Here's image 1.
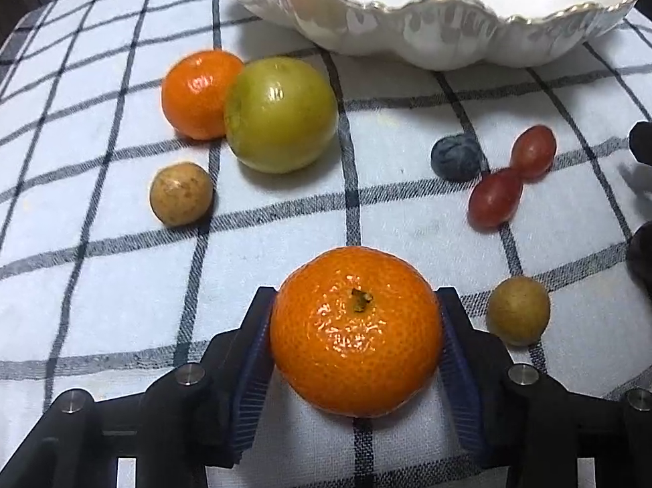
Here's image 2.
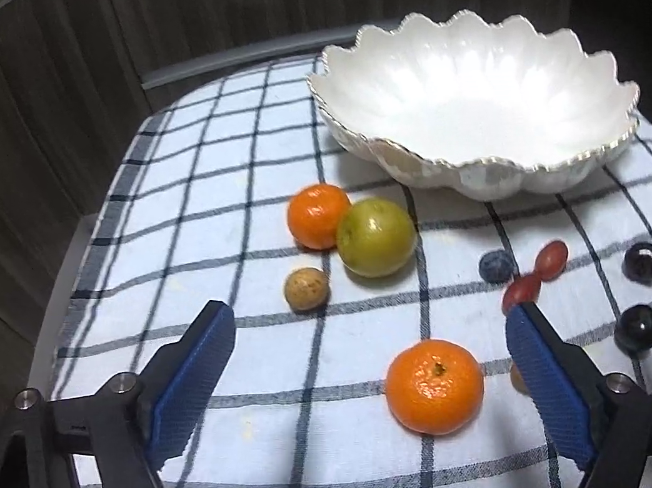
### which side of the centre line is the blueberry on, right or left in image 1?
right

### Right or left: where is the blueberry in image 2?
right

